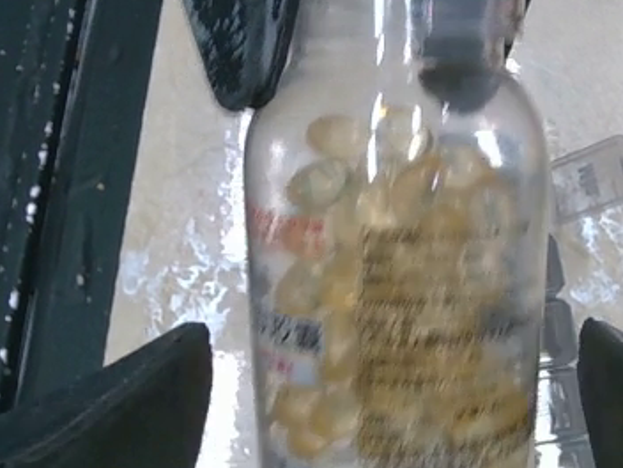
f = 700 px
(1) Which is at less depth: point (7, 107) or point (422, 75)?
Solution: point (422, 75)
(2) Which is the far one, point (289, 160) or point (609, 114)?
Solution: point (609, 114)
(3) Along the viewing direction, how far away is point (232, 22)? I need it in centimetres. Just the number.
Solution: 9.8
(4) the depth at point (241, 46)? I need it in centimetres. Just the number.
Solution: 9.9
